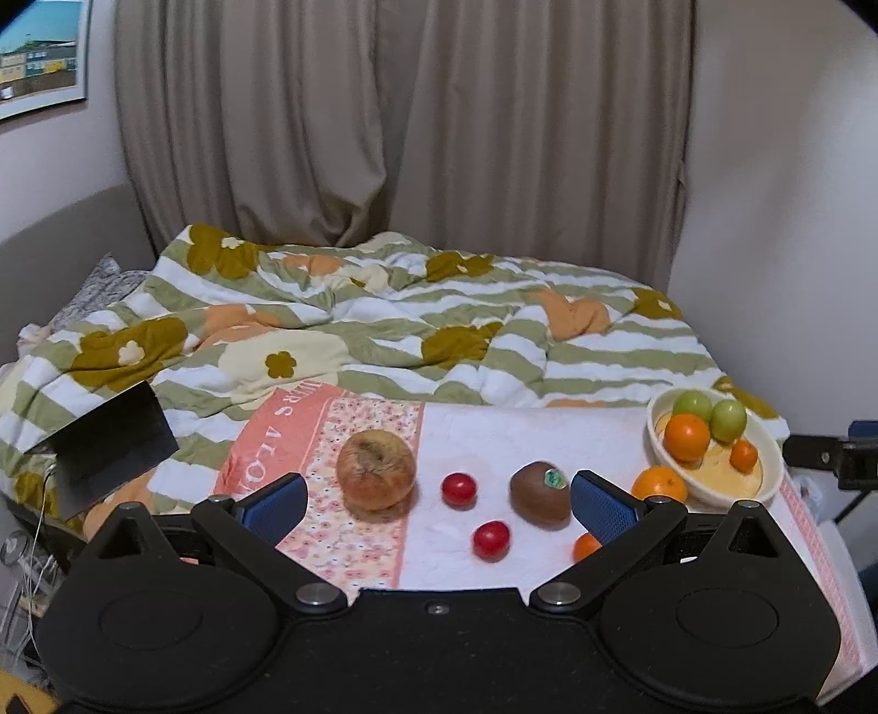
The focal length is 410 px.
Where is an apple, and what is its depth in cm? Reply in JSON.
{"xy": [376, 477], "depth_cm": 33.3}
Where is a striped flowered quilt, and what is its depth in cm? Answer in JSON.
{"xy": [384, 330], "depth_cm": 94.7}
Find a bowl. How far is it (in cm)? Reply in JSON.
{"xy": [769, 473], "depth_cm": 37.4}
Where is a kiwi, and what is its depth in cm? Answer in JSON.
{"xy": [539, 493], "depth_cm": 34.6}
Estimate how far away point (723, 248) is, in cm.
102.6
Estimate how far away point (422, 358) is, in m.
0.874
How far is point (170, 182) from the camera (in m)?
1.228
